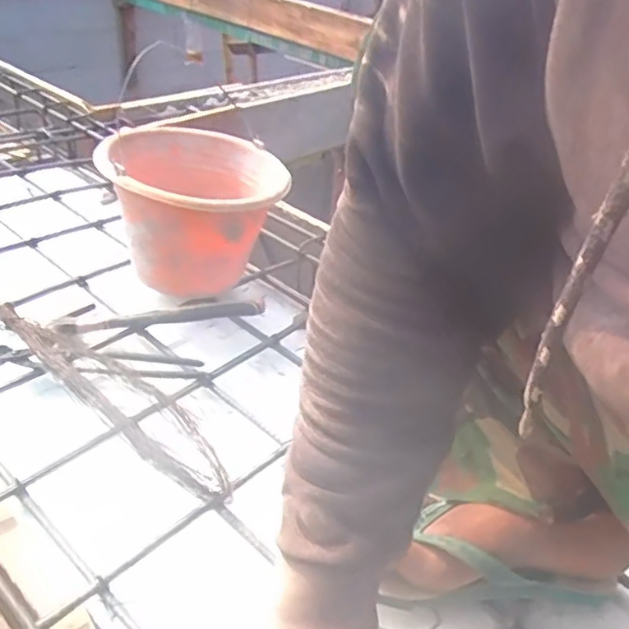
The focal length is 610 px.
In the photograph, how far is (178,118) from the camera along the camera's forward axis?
1445mm

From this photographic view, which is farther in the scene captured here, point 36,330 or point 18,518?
point 36,330

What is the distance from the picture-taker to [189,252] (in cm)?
80.6

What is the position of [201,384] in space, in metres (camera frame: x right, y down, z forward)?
(-0.134, 0.084, 0.729)

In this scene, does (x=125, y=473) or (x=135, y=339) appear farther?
(x=135, y=339)

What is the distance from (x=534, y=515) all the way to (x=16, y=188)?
1.000 metres

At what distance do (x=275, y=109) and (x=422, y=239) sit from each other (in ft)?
4.744

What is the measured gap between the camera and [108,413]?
650 mm

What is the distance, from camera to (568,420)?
1.350 feet

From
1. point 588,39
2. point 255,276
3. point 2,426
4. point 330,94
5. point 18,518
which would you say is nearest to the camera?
point 588,39

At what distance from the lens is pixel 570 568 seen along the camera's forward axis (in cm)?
53.0

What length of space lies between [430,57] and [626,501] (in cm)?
27.3

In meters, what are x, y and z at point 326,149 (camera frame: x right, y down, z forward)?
(0.040, -0.523, 1.941)

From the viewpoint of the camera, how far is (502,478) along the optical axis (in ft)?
1.756

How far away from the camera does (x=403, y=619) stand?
53.3 centimetres

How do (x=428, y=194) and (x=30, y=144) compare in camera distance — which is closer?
(x=428, y=194)

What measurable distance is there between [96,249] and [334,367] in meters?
0.762

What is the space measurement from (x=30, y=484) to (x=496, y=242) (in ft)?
1.657

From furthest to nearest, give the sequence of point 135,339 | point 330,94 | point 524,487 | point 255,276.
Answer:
point 330,94 → point 255,276 → point 135,339 → point 524,487

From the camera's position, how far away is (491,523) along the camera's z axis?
520mm

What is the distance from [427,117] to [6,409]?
595mm

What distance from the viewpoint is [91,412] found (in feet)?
2.143

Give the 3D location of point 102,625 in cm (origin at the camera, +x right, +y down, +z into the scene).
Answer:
(-17.7, 26.0, 50.7)
